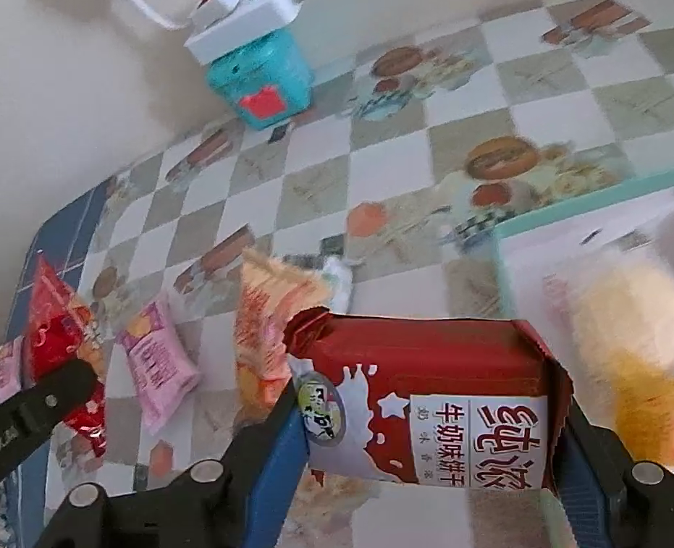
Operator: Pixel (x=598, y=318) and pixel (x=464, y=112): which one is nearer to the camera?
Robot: pixel (x=598, y=318)
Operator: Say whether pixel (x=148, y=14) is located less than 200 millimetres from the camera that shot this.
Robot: no
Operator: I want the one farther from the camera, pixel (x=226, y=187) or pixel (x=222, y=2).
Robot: pixel (x=226, y=187)
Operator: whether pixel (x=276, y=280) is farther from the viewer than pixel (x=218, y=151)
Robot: no
